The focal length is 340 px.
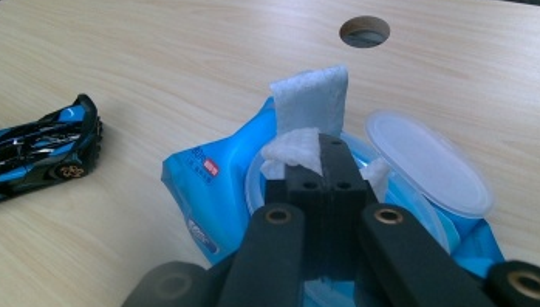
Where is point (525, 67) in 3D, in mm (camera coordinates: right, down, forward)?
(215, -72, 270)

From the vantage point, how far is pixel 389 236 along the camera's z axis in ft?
0.217

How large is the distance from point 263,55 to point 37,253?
0.842ft

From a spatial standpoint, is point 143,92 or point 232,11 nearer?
point 143,92

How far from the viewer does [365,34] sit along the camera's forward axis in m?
0.340

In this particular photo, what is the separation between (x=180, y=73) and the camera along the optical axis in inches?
13.68

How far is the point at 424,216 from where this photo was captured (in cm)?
16.9

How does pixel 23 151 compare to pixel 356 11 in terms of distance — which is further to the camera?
pixel 356 11

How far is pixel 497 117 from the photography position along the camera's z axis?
25.1 centimetres

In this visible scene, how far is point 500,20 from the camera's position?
0.992ft

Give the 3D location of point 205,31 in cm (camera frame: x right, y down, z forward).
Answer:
(-7.4, -13.8, 37.9)

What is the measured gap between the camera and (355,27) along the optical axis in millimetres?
347

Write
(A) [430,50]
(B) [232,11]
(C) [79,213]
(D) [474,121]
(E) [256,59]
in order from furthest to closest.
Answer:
(B) [232,11] > (E) [256,59] > (A) [430,50] > (C) [79,213] > (D) [474,121]

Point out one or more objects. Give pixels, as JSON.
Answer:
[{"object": "white wipe", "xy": [307, 110]}]

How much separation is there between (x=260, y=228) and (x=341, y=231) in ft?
0.077

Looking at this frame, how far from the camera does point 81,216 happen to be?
27.6 centimetres

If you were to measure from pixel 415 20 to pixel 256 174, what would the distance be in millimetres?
256

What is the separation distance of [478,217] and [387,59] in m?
0.174
